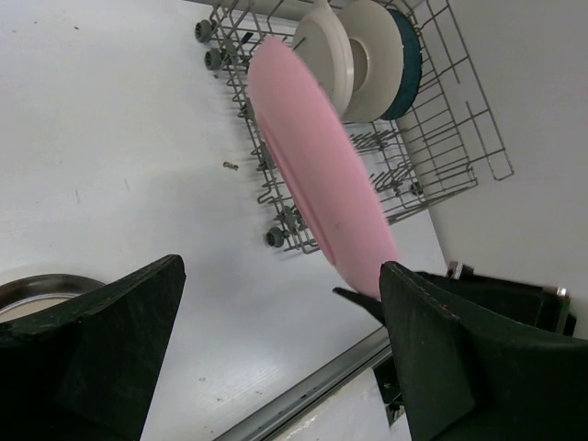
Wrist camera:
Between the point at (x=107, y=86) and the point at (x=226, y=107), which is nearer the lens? the point at (x=107, y=86)
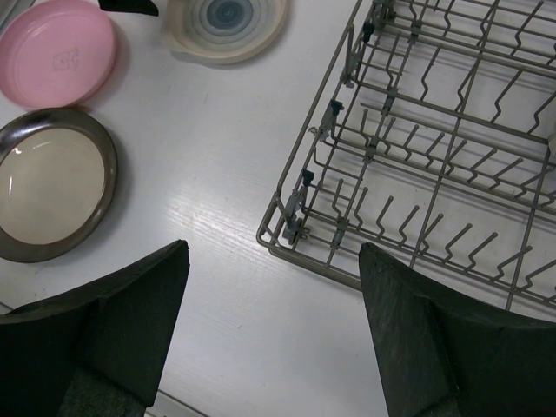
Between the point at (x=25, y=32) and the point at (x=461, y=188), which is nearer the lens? the point at (x=461, y=188)
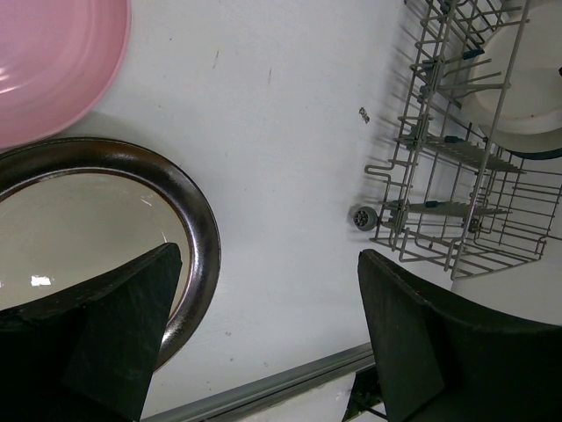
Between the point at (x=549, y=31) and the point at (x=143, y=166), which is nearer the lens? the point at (x=143, y=166)
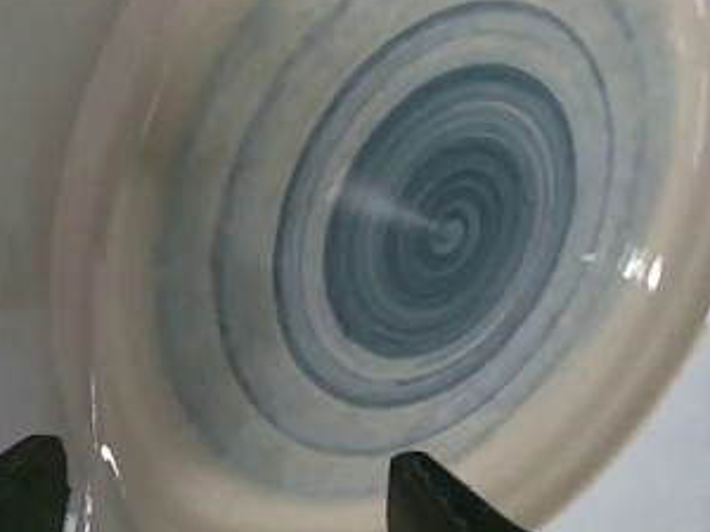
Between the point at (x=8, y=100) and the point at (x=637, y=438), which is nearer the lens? the point at (x=8, y=100)
